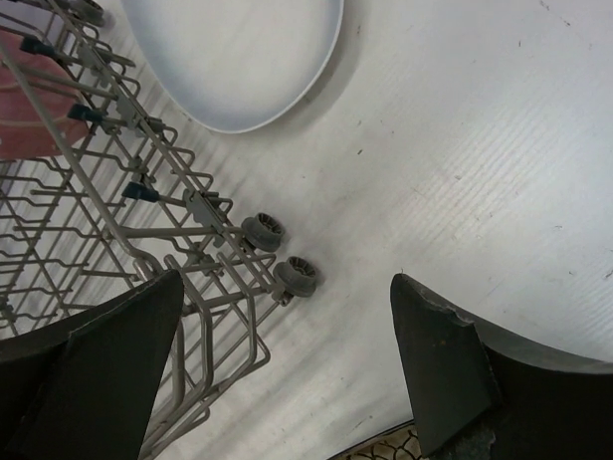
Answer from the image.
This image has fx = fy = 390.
**Question:** Compared to the spot at x=8, y=451, how much farther from the lens is the spot at x=521, y=36?
**Answer:** 17.8cm

**Question:** If I'm looking through this camera, how far away is the white oval plate at x=234, y=55?
**Answer:** 34.4cm

**Question:** Where along the depth axis is the spot at x=440, y=353, counting from the camera?
**Answer:** 9.8cm

**Question:** What's the depth of the spot at x=466, y=130 in this frame?
**Answer:** 25.8cm

**Question:** So how far away from us is the spot at x=594, y=55 in this picture?
**Answer:** 22.4cm

**Question:** Is the spot at x=358, y=444 in excess of 10cm from the lens?
**Answer:** yes

**Question:** Camera-to-spot at x=196, y=321 range?
**Answer:** 37.7cm

